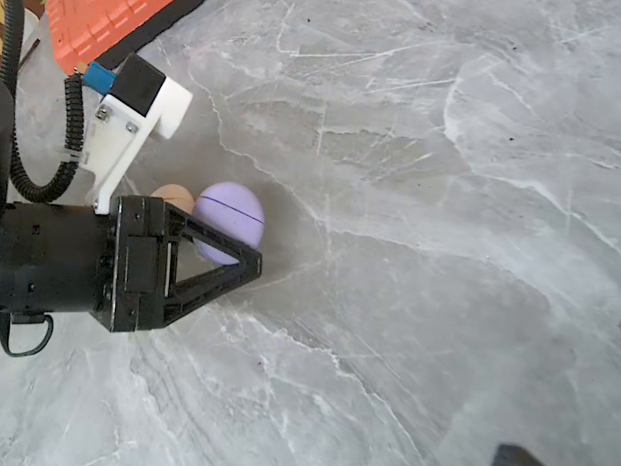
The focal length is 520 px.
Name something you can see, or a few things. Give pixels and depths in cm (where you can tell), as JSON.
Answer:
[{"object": "lavender charging case", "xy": [231, 215], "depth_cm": 32.9}, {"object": "pink case", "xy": [175, 198]}]

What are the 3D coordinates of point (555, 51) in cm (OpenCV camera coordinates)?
(16.3, -11.8, 38.3)

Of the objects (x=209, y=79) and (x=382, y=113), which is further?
(x=209, y=79)

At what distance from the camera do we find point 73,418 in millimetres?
388

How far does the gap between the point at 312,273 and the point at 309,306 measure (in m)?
0.022

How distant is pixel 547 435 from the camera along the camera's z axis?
0.947ft

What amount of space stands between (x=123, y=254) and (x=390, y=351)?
16.7 cm

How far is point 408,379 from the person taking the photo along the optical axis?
32.1 cm

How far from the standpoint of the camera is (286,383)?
345 millimetres

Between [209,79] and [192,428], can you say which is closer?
[192,428]

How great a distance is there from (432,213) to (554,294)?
82mm

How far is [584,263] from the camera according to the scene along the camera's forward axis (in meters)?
0.317

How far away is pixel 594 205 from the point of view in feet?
1.081

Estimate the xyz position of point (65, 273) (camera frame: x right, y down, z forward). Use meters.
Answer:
(-0.129, 0.020, 0.261)

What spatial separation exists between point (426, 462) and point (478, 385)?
0.153 feet

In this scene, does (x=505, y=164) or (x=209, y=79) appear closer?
(x=505, y=164)

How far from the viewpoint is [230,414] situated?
0.347m

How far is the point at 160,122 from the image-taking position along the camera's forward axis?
298 millimetres
